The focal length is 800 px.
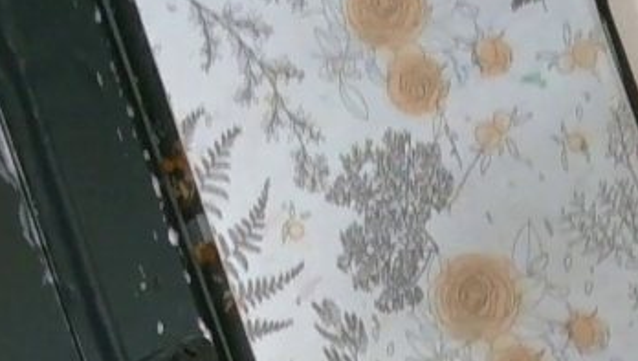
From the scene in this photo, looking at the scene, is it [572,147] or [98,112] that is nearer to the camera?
[572,147]

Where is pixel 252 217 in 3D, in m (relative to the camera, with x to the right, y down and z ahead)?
(-0.030, 0.018, 0.389)

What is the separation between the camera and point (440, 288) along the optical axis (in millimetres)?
370

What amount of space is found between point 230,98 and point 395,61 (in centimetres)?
8.1

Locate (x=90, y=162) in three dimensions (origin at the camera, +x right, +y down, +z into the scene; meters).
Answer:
(-0.107, -0.008, 0.403)

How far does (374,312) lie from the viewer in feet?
1.23

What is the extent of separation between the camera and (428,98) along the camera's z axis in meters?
0.38

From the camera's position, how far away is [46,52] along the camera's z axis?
41.3cm

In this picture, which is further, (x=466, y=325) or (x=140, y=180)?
(x=140, y=180)

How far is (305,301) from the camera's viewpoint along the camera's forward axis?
0.38 m

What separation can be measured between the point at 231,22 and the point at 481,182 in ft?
0.47

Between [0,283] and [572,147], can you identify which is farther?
[0,283]

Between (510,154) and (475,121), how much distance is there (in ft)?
0.08

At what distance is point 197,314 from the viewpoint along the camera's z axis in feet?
1.27

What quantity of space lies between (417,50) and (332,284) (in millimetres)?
120

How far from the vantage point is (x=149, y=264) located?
1.287 ft

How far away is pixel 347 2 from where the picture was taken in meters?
0.40

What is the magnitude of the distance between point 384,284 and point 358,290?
12 mm

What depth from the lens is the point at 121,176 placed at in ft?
1.31

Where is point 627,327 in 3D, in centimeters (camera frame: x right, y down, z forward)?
(14.6, 6.9, 35.4)

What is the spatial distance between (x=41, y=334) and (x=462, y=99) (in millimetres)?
228
